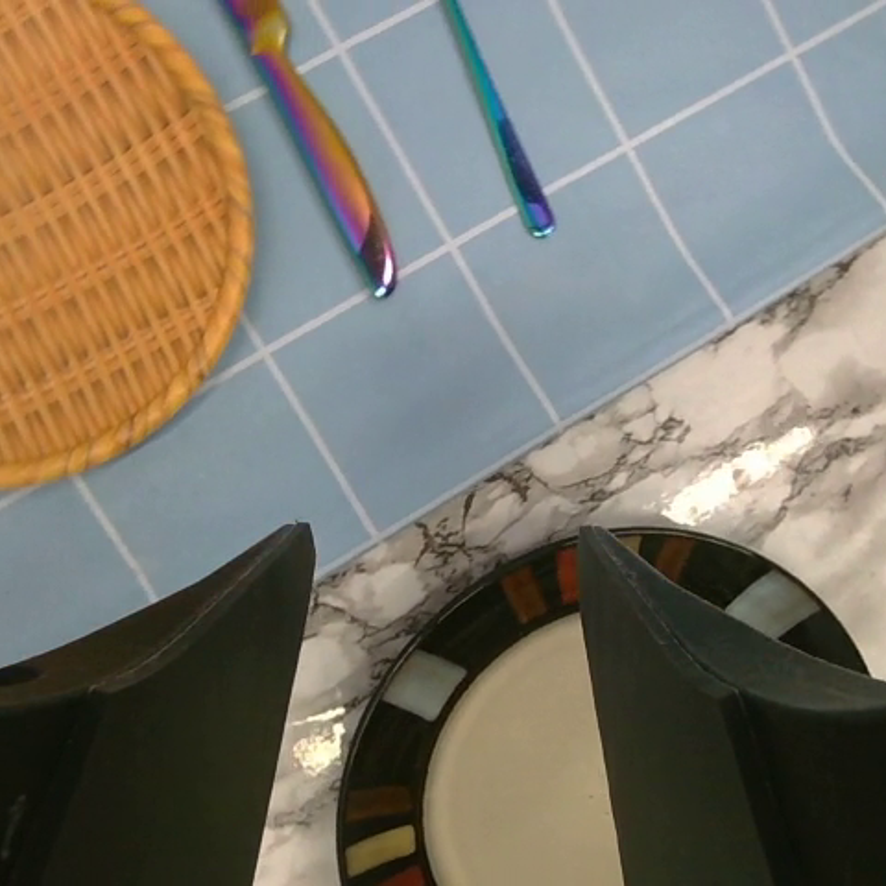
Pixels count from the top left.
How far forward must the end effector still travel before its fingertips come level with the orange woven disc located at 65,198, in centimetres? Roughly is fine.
15 centimetres
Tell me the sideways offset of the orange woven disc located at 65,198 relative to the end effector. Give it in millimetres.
135 millimetres to the left
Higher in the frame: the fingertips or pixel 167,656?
the fingertips
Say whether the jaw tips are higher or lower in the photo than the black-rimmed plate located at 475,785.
higher
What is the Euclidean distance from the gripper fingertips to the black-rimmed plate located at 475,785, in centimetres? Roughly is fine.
17 centimetres
